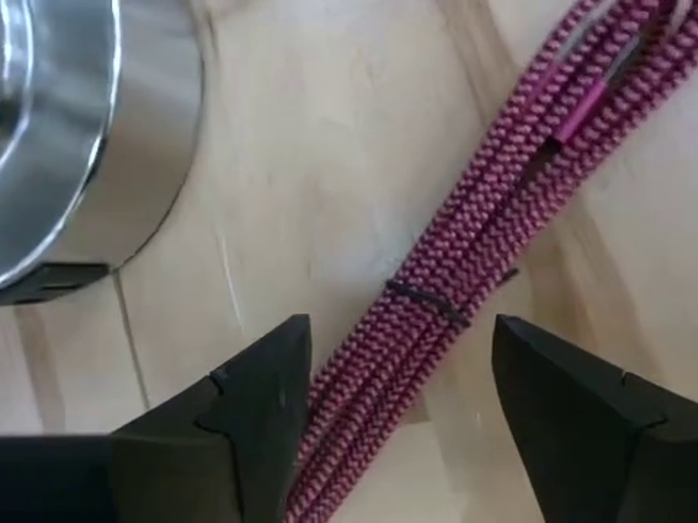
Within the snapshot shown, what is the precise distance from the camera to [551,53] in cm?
10.5

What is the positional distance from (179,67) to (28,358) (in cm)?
11.1

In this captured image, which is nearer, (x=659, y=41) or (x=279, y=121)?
(x=659, y=41)

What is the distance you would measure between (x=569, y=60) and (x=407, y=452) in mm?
104

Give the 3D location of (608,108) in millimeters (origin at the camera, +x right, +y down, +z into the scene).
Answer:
(57, -34, 101)

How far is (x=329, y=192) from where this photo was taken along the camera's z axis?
131 mm

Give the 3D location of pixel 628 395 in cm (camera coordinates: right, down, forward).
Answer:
(4.1, 2.0, 6.8)

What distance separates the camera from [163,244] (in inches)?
5.80

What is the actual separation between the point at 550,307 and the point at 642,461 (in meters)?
0.059

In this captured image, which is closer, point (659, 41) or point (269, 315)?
point (659, 41)

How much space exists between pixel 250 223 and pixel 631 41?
0.342 ft

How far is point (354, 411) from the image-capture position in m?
0.116

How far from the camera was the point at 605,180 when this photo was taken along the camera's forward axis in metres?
0.111

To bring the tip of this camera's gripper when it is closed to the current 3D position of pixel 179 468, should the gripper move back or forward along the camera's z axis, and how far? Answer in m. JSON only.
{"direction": "back", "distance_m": 0.065}

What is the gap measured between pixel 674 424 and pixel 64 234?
0.432ft

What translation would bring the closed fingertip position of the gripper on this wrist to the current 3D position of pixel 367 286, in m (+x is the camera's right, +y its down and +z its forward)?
(-0.009, -0.011, 0.020)

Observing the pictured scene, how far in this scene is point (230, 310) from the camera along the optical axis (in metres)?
0.141

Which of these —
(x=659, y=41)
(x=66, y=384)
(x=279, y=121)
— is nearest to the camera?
(x=659, y=41)

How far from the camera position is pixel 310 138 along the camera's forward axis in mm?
133

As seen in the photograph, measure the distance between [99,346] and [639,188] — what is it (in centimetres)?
16.1

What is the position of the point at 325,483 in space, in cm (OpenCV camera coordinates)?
(-0.6, 5.6, 12.0)

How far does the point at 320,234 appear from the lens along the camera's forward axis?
13.2cm

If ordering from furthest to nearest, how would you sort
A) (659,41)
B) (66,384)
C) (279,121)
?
(66,384)
(279,121)
(659,41)

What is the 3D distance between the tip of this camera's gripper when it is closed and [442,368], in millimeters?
20

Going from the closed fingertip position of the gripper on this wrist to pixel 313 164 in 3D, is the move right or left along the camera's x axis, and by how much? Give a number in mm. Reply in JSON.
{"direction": "left", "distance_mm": 24}

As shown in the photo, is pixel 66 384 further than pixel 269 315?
Yes

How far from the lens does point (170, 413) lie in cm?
6.3
